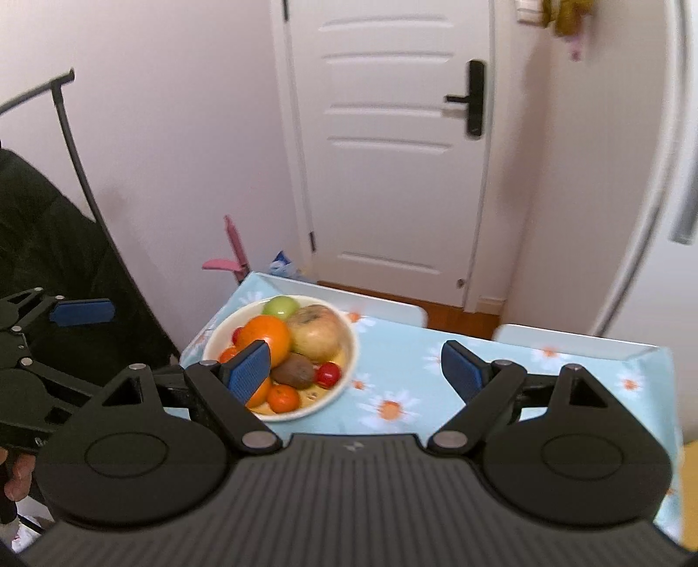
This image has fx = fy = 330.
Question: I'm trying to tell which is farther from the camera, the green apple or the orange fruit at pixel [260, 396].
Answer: the green apple

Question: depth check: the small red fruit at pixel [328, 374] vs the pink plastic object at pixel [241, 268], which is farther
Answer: the pink plastic object

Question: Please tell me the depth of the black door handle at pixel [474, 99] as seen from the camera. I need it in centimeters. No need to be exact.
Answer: 95cm

